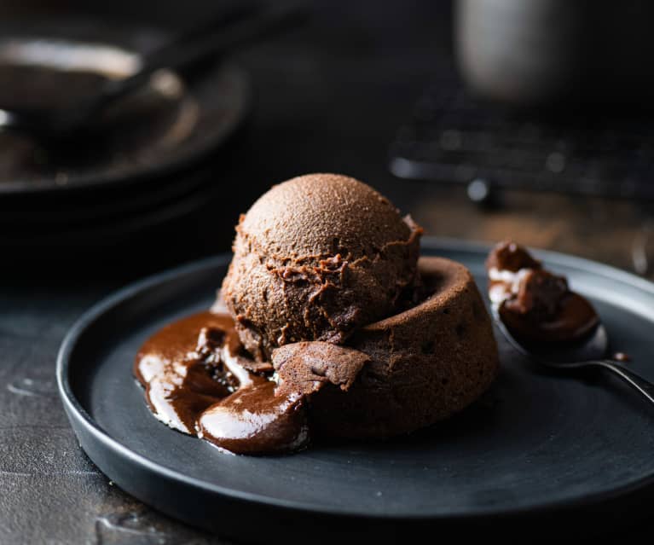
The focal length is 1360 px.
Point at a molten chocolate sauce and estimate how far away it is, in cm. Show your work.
Position in the image: (217, 388)
Endpoints: (147, 340), (301, 446)
Apparent span = √((301 - 147)² + (446 - 340)²) = 187 px
Real span ≈ 4.9 cm
Distance = focal length · real span / apparent span = 1360 · 4.9 / 187 = 35.6 cm
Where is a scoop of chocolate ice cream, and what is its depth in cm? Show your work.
Position in the image: (318, 263)
Endpoints: (229, 310), (407, 217)
Apparent span = √((407 - 229)² + (310 - 217)²) = 201 px
Real span ≈ 5.4 cm
Distance = focal length · real span / apparent span = 1360 · 5.4 / 201 = 36.5 cm
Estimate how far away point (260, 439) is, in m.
0.33
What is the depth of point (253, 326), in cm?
36.7
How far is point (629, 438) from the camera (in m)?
0.34
